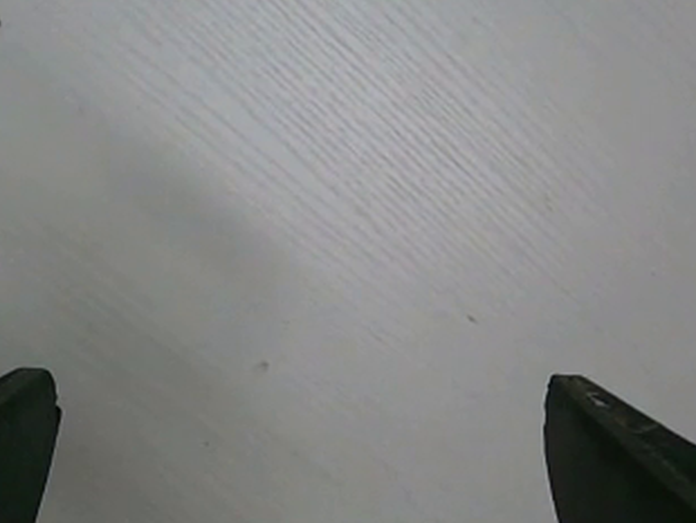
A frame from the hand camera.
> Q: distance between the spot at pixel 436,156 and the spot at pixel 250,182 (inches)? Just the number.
2.5
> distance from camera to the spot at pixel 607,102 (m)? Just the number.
0.317
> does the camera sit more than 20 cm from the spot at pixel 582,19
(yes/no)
yes
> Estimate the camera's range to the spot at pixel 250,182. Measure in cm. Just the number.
28.7
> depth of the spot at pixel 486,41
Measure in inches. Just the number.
12.0
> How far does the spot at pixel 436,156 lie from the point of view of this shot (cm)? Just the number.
30.2
